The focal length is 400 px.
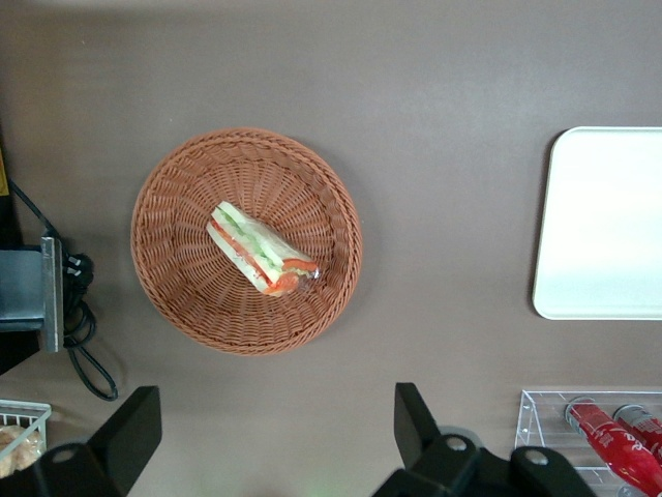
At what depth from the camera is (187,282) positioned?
1.837 ft

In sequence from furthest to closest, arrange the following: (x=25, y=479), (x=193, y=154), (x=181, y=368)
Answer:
(x=181, y=368)
(x=193, y=154)
(x=25, y=479)

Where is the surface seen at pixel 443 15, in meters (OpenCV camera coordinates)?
(0.137, -0.300, 0.500)

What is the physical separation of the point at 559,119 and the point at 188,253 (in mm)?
534

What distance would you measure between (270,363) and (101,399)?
267 millimetres

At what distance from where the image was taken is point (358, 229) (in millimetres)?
513

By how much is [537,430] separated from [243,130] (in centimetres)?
61.8

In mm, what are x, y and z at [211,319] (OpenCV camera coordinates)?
(-168, 90, 552)

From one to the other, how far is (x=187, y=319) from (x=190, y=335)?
0.078 feet

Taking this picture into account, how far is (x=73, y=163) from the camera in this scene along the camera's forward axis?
1.781 feet

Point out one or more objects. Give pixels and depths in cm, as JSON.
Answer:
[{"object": "round reddish-brown basket", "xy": [170, 290], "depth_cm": 54.5}, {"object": "cream tray", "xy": [609, 223], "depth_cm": 55.7}, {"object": "sandwich", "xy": [261, 249], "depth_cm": 48.6}]

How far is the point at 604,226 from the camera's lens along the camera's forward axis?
557 millimetres

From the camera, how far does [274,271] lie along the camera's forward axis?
18.48 inches

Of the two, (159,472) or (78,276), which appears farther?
(159,472)

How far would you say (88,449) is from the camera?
0.103 metres

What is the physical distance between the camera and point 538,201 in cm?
54.8

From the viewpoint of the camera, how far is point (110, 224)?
56.5cm

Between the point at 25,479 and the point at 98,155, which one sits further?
the point at 98,155
